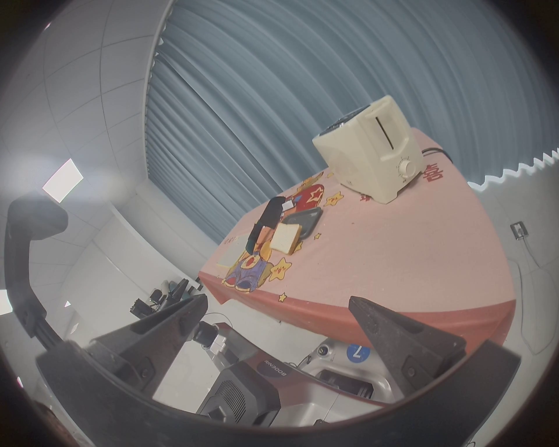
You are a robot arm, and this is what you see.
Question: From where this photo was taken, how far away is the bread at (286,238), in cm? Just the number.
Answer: 37.7

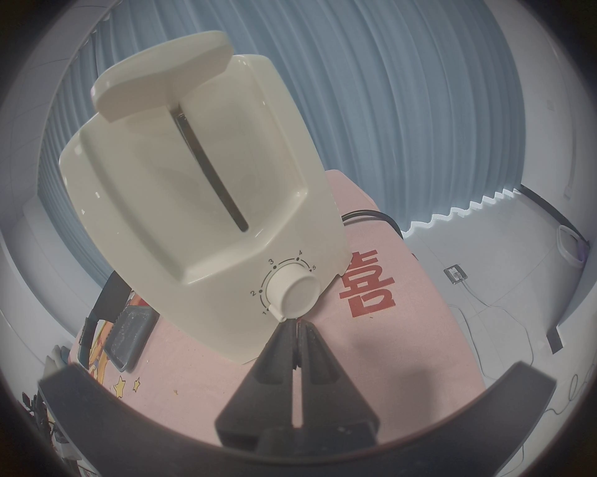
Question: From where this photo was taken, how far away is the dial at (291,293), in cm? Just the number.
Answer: 8.1

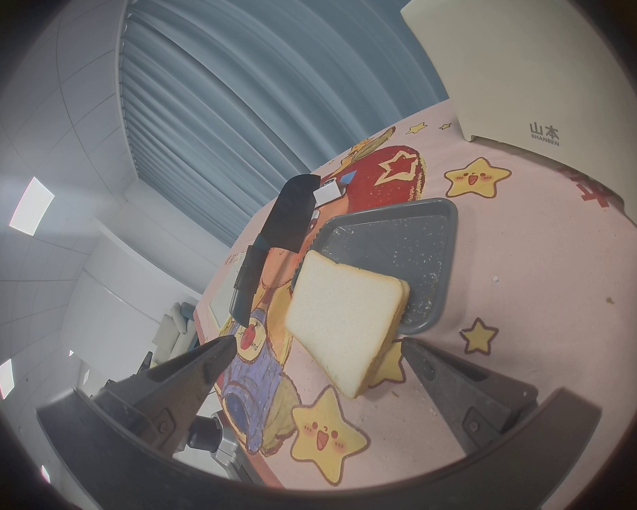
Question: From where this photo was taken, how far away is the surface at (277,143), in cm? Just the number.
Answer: 100.5

